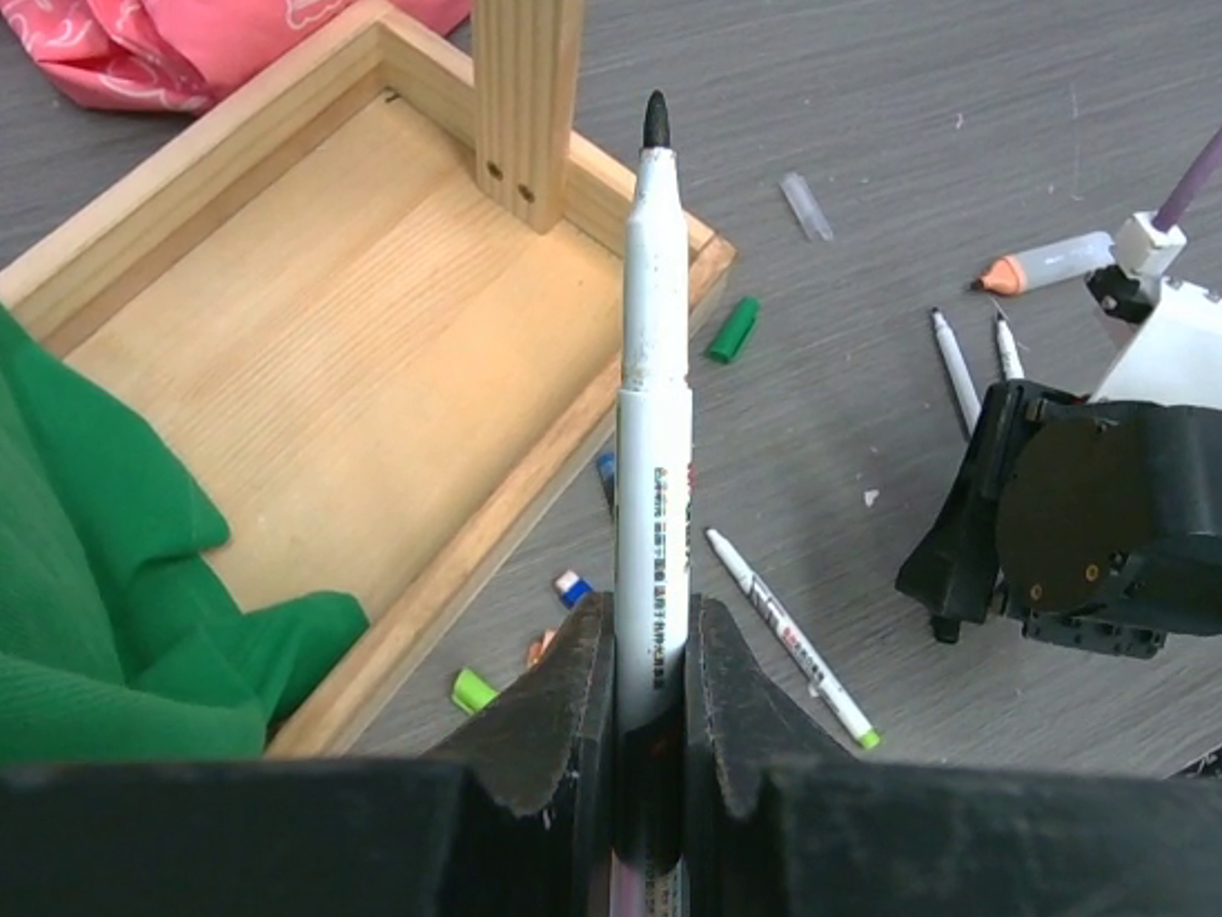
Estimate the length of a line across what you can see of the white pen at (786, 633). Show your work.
True span ≈ 12.9 cm
Endpoints: (707, 530), (872, 746)
Span in pixels = √((872 - 707)² + (746 - 530)²) = 272 px
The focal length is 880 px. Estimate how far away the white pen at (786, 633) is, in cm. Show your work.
Depth = focal length · true span / span in pixels = 880 · 12.9 / 272 = 41.7 cm
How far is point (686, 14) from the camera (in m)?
0.543
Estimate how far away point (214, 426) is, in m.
0.405
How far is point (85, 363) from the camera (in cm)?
40.4
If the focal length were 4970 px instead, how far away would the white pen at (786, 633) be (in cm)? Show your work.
Depth = focal length · true span / span in pixels = 4970 · 12.9 / 272 = 235.7 cm
